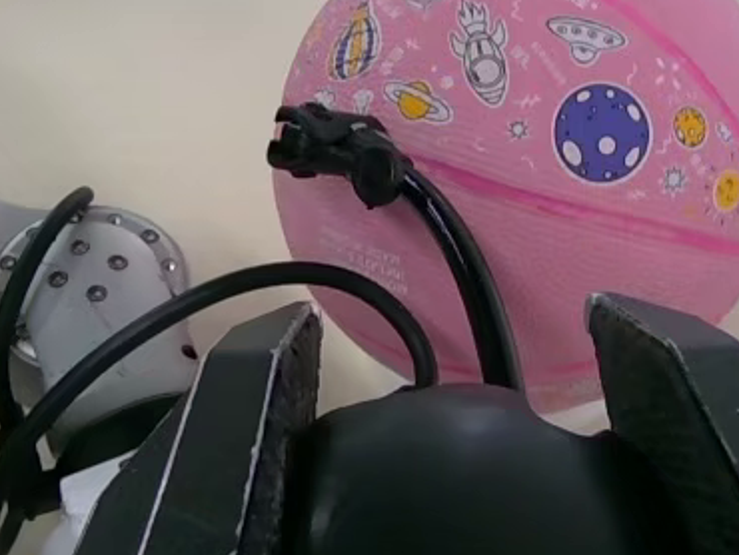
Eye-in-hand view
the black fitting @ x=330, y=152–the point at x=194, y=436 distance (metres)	0.134
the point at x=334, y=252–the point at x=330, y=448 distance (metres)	0.162
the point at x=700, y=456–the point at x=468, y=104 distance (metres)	0.154
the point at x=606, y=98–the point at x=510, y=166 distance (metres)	0.032
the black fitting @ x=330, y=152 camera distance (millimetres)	193
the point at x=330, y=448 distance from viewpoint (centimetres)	7.7
